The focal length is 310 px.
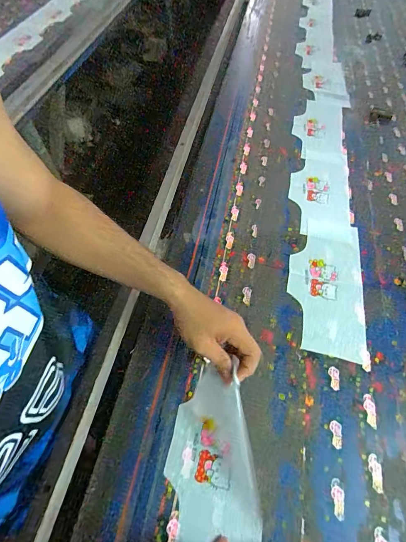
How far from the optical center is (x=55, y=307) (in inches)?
18.44

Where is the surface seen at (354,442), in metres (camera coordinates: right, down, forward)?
(0.217, 0.239, 0.471)

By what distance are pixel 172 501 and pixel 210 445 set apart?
79 mm

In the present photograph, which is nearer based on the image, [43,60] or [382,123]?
[382,123]

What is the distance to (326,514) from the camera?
1.428 feet

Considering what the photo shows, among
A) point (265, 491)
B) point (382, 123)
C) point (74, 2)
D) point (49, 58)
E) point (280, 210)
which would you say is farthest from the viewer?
point (74, 2)

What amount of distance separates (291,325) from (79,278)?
1.186 feet

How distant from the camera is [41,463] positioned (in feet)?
1.438

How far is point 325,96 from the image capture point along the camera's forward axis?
3.139ft

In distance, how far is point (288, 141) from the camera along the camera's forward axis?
827 millimetres

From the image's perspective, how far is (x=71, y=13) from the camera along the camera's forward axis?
50.60 inches

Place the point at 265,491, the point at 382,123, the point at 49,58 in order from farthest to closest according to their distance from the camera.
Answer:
1. the point at 49,58
2. the point at 382,123
3. the point at 265,491

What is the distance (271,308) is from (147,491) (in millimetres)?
323

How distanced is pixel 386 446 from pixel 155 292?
394 millimetres

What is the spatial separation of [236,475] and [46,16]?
1682 mm

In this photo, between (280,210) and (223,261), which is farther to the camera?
(280,210)

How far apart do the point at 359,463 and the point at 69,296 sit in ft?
1.562

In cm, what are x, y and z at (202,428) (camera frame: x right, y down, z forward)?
(0.1, 22.4, 47.9)

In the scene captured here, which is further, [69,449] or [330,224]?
[330,224]

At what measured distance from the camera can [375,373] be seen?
0.516 m

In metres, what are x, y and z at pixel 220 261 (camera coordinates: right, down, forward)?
(0.037, -0.023, 0.624)

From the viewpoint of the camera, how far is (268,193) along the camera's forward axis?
2.357ft

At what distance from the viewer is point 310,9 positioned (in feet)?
4.628
